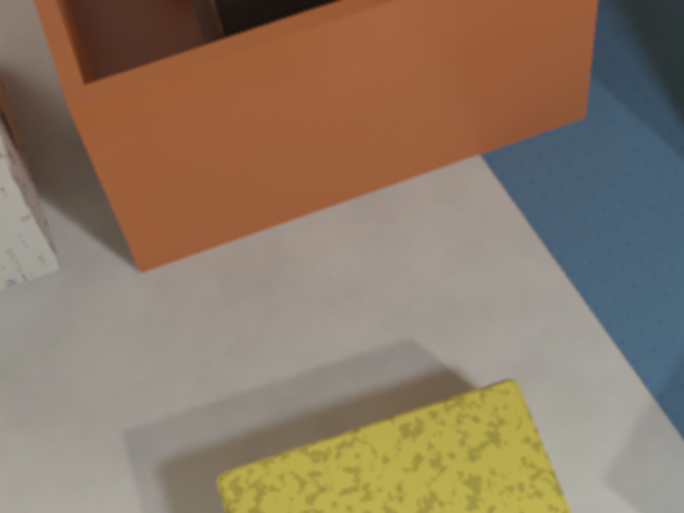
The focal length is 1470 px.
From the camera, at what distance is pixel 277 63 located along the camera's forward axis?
52.4 centimetres

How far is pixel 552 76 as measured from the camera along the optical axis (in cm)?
59.3

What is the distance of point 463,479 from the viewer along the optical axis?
0.516 metres

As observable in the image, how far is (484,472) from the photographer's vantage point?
517mm

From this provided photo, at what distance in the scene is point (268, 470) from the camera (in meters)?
0.524
